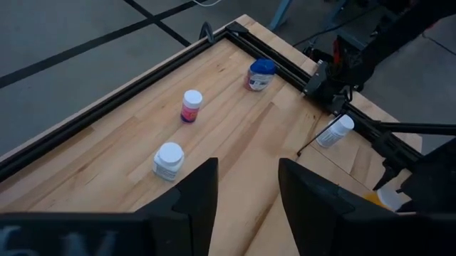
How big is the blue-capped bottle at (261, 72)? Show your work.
Real span ≈ 8.9 cm
Opposite edges: (255, 90), (266, 59)
Span in pixels = √((266 - 255)² + (90 - 59)²) = 33 px
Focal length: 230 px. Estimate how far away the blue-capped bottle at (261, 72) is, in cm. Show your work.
Depth = focal length · real span / span in pixels = 230 · 8.9 / 33 = 62.0 cm
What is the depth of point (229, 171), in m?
0.503
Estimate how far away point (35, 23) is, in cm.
165.0
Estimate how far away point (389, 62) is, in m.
2.965
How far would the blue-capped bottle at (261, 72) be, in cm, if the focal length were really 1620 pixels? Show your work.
Depth = focal length · real span / span in pixels = 1620 · 8.9 / 33 = 436.9 cm
